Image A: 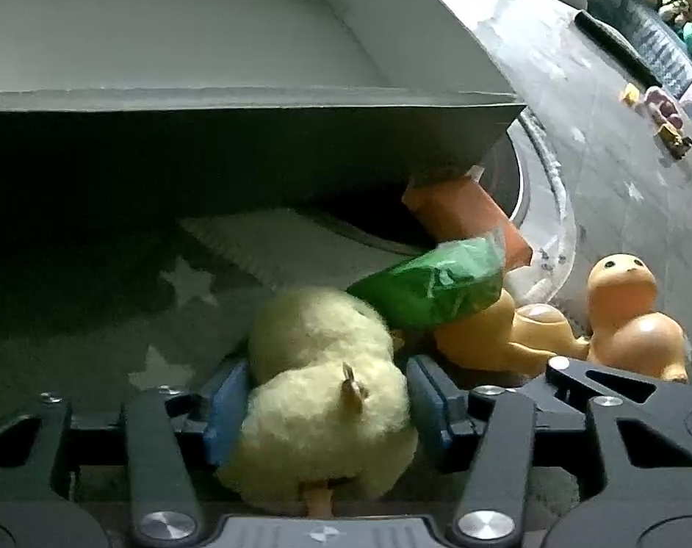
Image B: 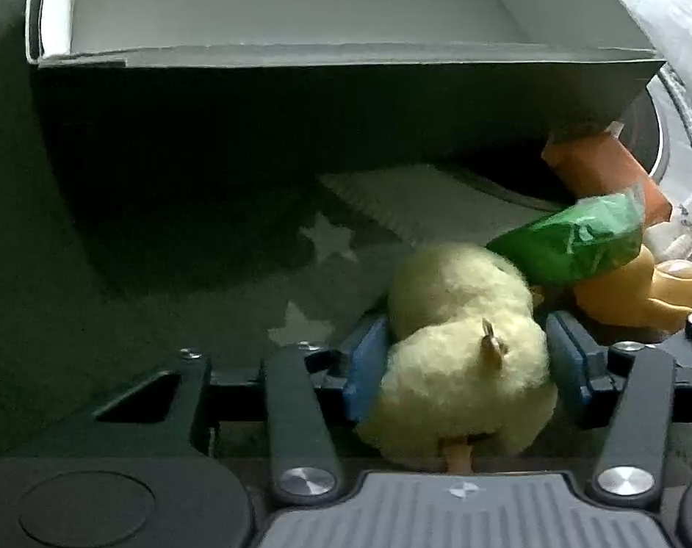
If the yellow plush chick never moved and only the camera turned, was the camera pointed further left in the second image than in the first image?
Yes
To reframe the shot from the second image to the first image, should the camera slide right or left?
Right
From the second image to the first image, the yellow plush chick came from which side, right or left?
Right
